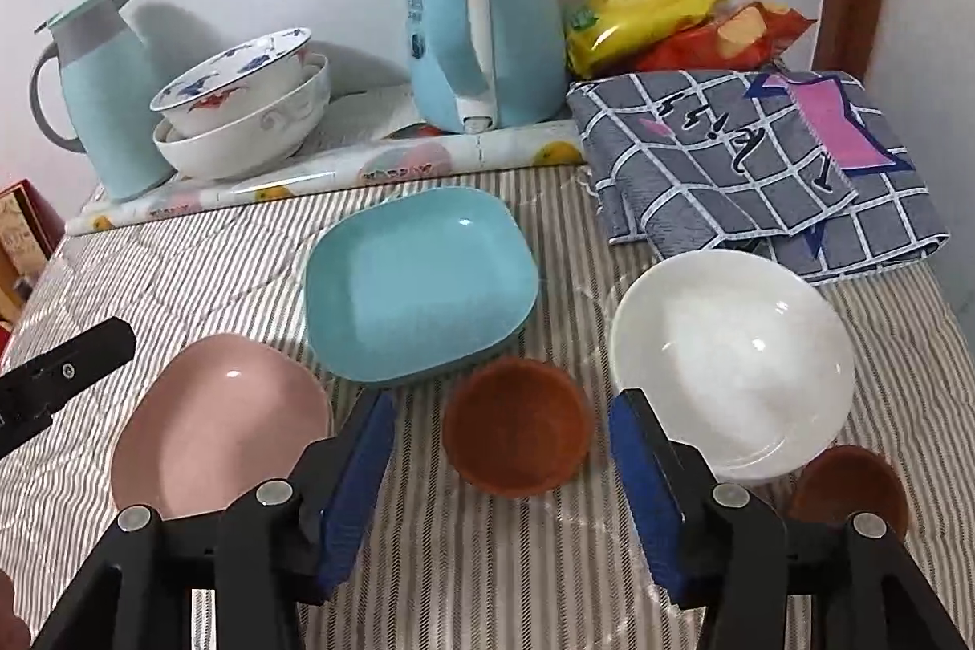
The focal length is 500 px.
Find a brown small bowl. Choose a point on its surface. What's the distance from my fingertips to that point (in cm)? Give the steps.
Where the fingertips would meet: at (506, 408), depth ≈ 12.9 cm
Brown small bowl: at (517, 422), depth ≈ 24.6 cm
Forward = object depth - fingertip depth = 24.6 - 12.9 = 11.7 cm
Right of the fingertips ≈ 0.6 cm
Down from the fingertips ≈ 4.1 cm
Total distance = √(forward² + right² + down²) = √(11.7² + 0.6² + 4.1²) = 12.4 cm
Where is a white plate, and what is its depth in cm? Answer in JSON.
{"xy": [740, 357], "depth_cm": 24.0}
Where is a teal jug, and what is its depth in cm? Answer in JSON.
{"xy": [111, 79], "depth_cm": 37.2}
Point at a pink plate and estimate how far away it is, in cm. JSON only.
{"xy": [227, 419], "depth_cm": 26.5}
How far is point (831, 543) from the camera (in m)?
0.061
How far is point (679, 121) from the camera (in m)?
0.332
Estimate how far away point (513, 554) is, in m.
0.210
